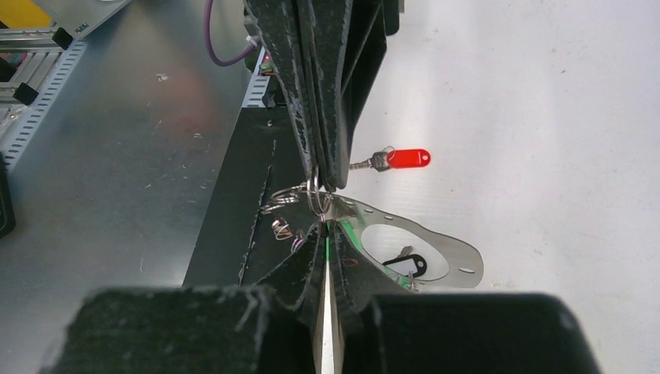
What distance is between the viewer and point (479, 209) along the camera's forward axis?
13.45 inches

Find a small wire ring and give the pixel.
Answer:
(314, 191)

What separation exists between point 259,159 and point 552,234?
324 millimetres

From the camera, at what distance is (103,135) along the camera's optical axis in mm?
478

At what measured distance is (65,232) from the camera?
418 mm

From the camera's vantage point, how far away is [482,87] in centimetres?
40.3

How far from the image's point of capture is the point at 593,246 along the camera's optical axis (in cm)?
30.9

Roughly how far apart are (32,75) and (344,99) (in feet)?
2.275

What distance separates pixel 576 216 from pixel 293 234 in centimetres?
28.0

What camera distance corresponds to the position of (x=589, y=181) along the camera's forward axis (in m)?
0.335

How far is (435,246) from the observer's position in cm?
33.3

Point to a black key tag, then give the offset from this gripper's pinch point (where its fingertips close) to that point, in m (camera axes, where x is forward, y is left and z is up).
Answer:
[410, 266], offset (0.178, -0.079, -0.056)

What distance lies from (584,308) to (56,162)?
0.654 metres

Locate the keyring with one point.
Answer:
(405,159)

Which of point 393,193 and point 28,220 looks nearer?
point 393,193

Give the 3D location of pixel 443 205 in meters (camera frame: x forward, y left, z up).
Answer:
(0.350, -0.118, -0.016)

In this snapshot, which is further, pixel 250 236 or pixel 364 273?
pixel 250 236

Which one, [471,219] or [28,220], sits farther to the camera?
[28,220]

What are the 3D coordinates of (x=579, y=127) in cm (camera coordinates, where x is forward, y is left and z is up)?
(36.1, -27.0, 6.8)

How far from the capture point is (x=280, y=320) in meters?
0.040
